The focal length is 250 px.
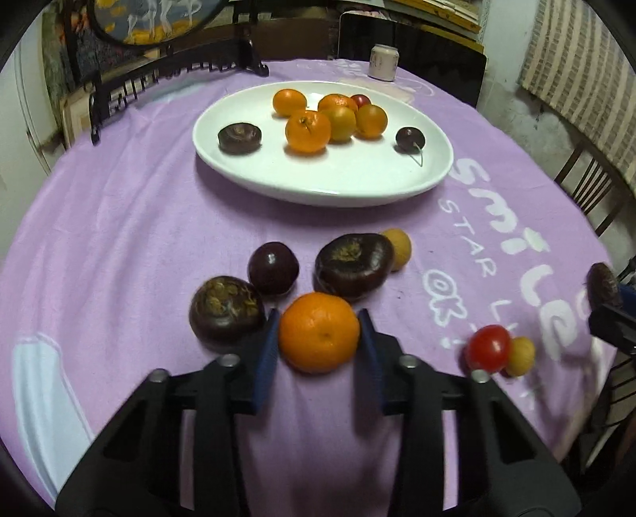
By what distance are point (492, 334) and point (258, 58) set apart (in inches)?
23.73

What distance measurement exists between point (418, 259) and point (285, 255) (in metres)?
0.093

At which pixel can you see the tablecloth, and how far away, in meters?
(119, 223), 0.154 meters

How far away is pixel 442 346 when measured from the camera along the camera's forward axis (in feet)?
0.403

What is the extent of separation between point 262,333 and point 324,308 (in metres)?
0.029

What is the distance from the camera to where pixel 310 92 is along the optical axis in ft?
0.929

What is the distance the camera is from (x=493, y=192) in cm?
21.8

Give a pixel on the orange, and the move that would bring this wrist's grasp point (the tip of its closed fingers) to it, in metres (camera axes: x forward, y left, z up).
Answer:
(318, 332), offset (-0.032, -0.001, 0.001)

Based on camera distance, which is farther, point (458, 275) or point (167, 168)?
point (167, 168)

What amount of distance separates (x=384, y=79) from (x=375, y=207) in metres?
0.459

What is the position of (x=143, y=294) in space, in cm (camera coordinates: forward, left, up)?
(12.3, 10.9, -2.6)

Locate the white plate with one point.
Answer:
[357,187]

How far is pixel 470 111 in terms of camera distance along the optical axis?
37.2 cm

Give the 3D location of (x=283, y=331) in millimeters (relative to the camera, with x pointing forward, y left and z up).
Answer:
(104, 15, -35)

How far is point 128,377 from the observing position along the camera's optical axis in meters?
0.092

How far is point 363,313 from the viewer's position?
115 millimetres

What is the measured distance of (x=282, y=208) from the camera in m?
0.177

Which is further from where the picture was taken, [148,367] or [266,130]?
[266,130]

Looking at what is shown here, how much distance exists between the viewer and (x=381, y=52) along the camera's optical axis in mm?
392
